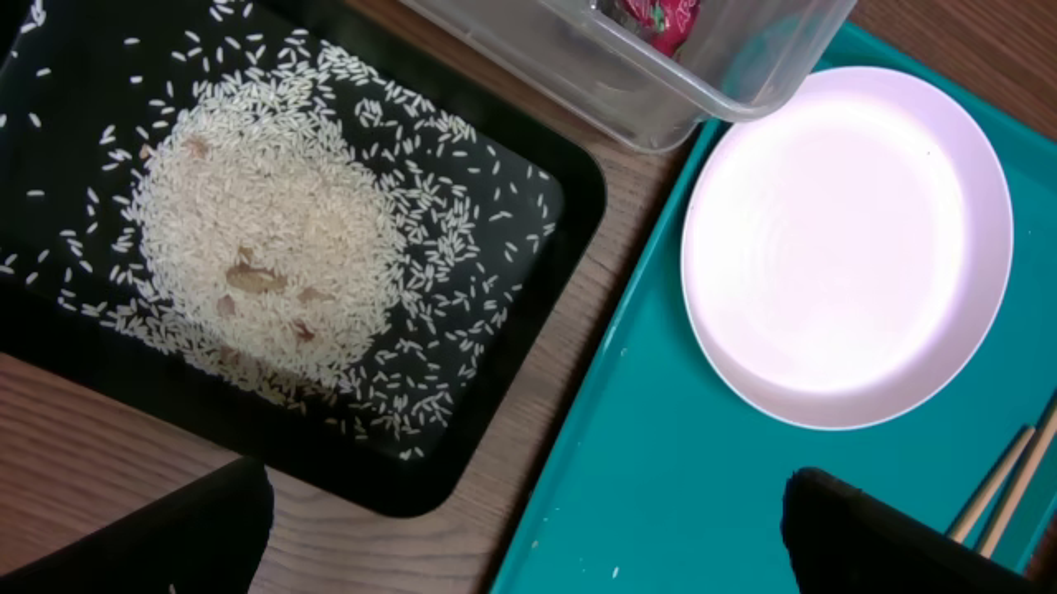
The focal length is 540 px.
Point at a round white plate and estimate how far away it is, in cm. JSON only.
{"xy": [851, 248], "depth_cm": 29.3}
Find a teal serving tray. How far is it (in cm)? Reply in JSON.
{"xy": [661, 480], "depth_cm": 29.9}
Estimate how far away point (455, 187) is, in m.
0.26
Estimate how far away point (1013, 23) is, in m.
0.30
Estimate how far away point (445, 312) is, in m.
0.27
